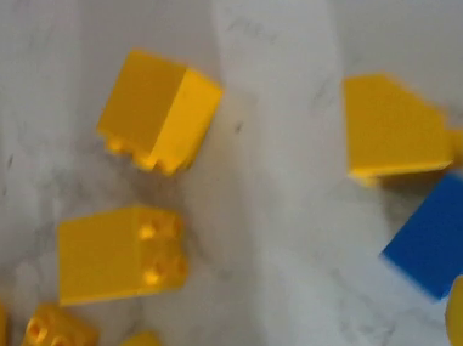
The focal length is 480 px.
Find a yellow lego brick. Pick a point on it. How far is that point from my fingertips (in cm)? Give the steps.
Where the fingertips would meet: pixel (213, 298), depth ≈ 9.3 cm
Yellow lego brick: pixel (119, 253), depth ≈ 17.7 cm
Ahead = object depth - fingertip depth = 17.7 - 9.3 = 8.4 cm
Right of the fingertips ≈ -3.4 cm
Down from the fingertips ≈ 1.5 cm
Straight-line distance = sqrt(ahead^2 + right^2 + down^2) = sqrt(8.4^2 + (-3.4)^2 + 1.5^2) = 9.2 cm
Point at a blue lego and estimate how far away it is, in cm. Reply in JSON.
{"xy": [459, 225], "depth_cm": 12.9}
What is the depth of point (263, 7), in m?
0.212
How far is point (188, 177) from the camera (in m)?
0.207
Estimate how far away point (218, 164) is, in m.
0.203
